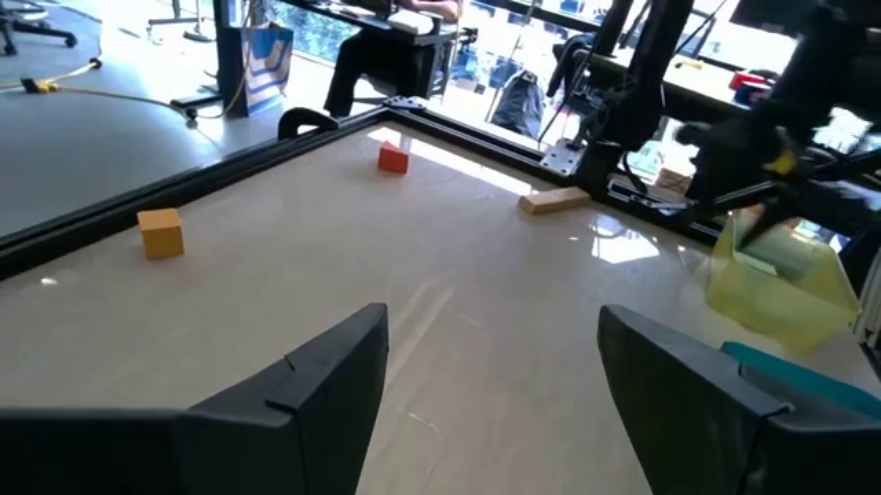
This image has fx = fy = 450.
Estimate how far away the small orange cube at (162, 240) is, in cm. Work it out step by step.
Actual size ~ 4.1 cm
Opposite edges: (158, 211), (165, 257)
Apparent size = sqrt((165 - 158)**2 + (257 - 211)**2) = 47 px
Distance = focal length * actual size / apparent size = 450 * 4.1 / 47 = 39.3 cm
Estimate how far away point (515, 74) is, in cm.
313.7
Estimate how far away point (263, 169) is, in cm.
55.5
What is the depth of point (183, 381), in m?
0.304
